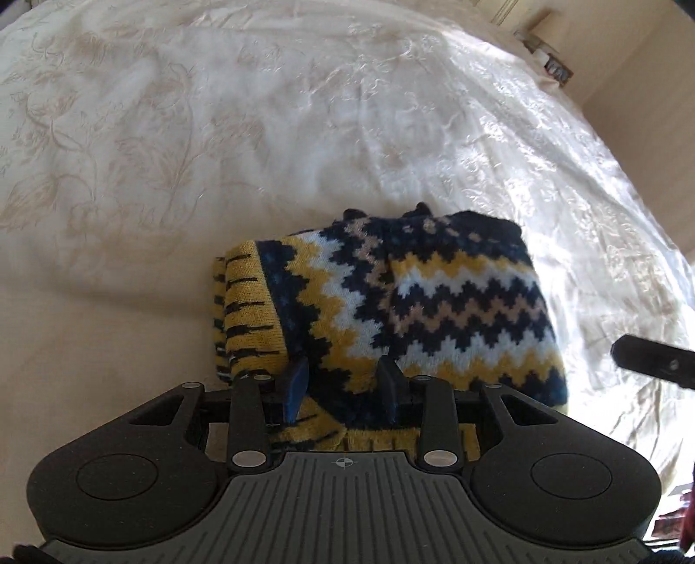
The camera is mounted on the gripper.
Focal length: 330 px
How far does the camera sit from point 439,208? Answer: About 268 mm.
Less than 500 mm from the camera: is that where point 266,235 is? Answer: yes
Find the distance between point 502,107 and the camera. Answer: It's 467 mm away.
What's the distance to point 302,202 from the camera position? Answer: Depth: 215 mm.
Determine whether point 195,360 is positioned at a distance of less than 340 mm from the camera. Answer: yes
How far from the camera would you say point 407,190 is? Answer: Roughly 260 mm from the viewpoint.
